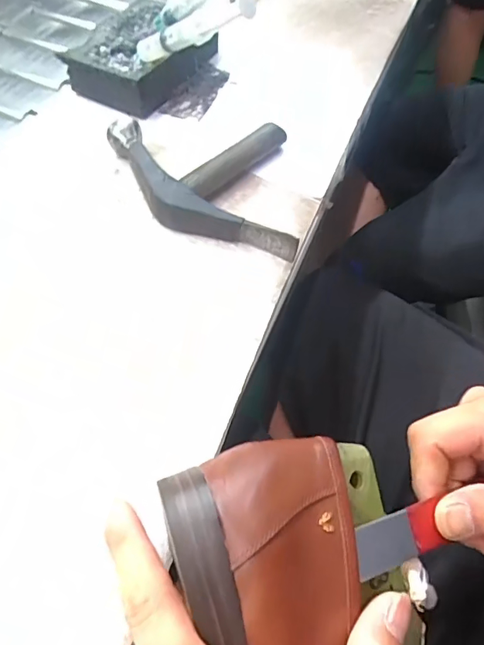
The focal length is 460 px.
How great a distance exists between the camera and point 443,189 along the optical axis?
69.0 centimetres

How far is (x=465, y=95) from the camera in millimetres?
762

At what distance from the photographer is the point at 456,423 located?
0.240 m

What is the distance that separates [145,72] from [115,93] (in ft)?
0.102

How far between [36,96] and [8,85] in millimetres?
38

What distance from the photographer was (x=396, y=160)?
0.833 m

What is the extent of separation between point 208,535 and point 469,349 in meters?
0.381

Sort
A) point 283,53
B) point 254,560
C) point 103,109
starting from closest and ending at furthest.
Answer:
point 254,560 → point 103,109 → point 283,53

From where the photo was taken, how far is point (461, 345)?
47.1 centimetres

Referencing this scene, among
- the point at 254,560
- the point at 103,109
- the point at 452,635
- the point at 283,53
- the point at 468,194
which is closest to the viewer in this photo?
the point at 254,560

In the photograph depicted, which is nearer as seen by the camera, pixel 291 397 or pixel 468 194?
pixel 291 397

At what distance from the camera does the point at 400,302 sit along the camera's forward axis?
509 millimetres

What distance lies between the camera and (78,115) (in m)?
0.421

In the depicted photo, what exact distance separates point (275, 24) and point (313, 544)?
1.298 feet

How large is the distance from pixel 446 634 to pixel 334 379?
244 millimetres

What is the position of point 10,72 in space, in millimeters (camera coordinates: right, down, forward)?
(-266, -287, 531)

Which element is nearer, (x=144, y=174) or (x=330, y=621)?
(x=330, y=621)

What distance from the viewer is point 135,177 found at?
35.1cm

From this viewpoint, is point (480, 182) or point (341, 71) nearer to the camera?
point (341, 71)

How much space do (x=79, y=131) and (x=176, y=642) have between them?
406 millimetres

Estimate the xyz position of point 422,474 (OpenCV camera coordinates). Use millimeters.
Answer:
(95, 80, 243)

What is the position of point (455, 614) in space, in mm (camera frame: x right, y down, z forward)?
(136, 187, 294)

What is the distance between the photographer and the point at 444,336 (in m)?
0.476
